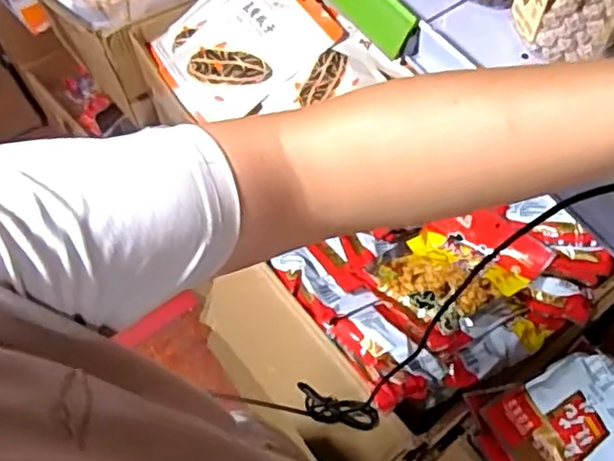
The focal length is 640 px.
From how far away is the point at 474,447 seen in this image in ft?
2.282

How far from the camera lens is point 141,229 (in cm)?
30.2

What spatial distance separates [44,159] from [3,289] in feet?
0.218

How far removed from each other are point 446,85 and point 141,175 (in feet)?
0.507

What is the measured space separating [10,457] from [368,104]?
0.728ft

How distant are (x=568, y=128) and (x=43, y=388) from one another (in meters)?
0.253

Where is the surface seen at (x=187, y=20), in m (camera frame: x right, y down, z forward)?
(-0.167, -0.307, 0.960)

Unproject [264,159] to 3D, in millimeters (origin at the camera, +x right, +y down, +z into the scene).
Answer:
(-19, -36, 333)

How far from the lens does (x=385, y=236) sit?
2.839 feet

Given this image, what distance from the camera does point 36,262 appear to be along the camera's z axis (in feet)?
0.933

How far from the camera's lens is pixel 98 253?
0.296m

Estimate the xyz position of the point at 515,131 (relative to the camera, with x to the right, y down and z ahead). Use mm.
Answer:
(99, -46, 290)

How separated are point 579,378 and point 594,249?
0.601ft

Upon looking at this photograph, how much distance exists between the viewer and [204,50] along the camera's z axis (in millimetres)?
902

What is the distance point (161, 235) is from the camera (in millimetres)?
306

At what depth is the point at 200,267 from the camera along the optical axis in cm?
33.0

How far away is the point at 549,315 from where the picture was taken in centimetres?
81.0
